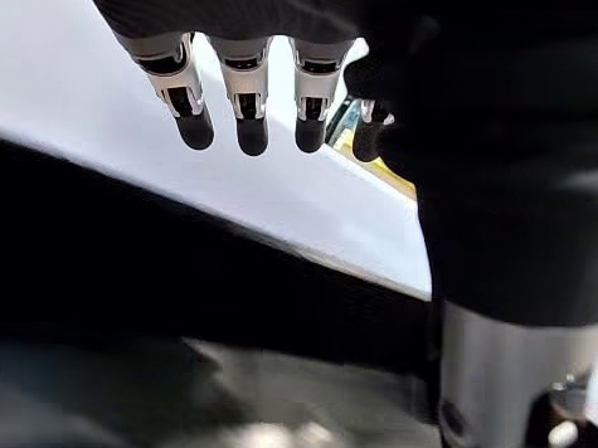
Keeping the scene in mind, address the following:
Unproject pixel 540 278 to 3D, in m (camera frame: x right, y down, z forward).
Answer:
(0.034, 0.008, 0.059)

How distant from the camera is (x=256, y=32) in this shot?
0.085 m

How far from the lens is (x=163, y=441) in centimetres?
8.7

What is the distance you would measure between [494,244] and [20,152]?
0.087 meters

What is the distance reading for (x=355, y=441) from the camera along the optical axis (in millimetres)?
121

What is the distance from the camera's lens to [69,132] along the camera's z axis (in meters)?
0.189

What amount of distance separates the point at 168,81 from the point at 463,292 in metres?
0.111

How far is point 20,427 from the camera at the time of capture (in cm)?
7.3

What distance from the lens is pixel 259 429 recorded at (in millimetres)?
104

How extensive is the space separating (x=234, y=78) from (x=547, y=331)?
12.4cm

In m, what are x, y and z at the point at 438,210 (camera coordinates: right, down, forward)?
(0.022, -0.002, 0.064)

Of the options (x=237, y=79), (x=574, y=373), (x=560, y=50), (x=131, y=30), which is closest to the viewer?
(x=560, y=50)

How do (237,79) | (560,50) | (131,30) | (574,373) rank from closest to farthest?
1. (560,50)
2. (574,373)
3. (131,30)
4. (237,79)

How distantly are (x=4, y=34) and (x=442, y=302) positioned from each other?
0.645 ft

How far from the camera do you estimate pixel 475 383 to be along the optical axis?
7.2cm

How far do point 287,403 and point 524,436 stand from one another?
0.065 metres

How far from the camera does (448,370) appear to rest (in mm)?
76

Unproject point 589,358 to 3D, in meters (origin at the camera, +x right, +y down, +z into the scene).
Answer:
(0.046, 0.022, 0.065)

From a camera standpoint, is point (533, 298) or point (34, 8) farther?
point (34, 8)

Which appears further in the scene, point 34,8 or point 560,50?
point 34,8

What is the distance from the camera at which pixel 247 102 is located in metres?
0.160

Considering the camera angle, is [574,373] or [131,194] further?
[131,194]

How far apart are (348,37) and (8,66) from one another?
0.530 feet
